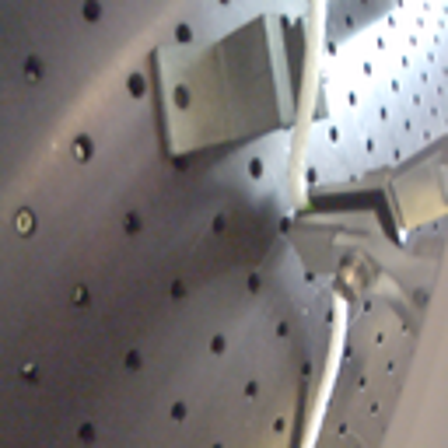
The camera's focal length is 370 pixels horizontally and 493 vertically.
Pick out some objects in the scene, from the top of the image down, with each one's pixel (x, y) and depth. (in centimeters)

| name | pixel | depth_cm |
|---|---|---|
| metal angle bracket | [243, 85] | 12.6 |
| white cable | [302, 131] | 12.8 |
| white cable | [316, 418] | 16.6 |

